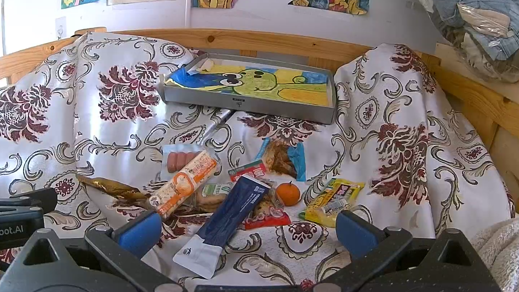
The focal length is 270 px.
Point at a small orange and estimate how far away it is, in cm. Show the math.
Location: (288, 191)
Opposite edges: (282, 183), (296, 203)
Span in the image = √((296 − 282)² + (203 − 183)²) = 24 px
Actual span ≈ 3.6 cm
Depth = focal length × actual span / span in the image = 270 × 3.6 / 24 = 40.5 cm
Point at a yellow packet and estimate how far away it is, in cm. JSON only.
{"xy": [340, 192], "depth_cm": 37.5}
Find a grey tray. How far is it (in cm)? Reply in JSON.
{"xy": [322, 114], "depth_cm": 49.7}
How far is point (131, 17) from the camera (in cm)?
76.6
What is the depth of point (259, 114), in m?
0.531
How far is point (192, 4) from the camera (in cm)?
73.5
